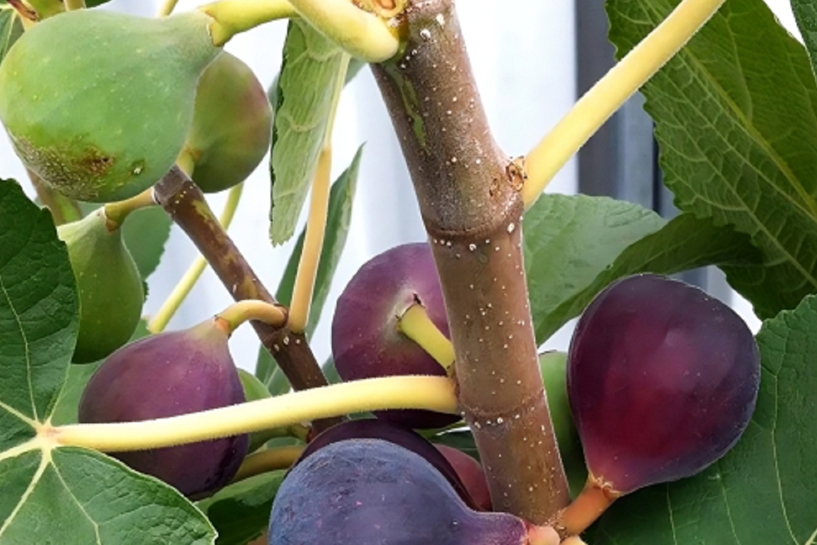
Tell me the distance from the camera to the brown branch located at (237,276). In centimeters, please. Approximately 48.4 cm.
Find the distance between the brown branch located at (237,276) and the large green leaf located at (766,134). In centimeters, please. Approximately 14.5 cm.
How wide is the green unripe fig located at (103,98) from the gripper's point of view, in centimeters? Approximately 3.9 cm.
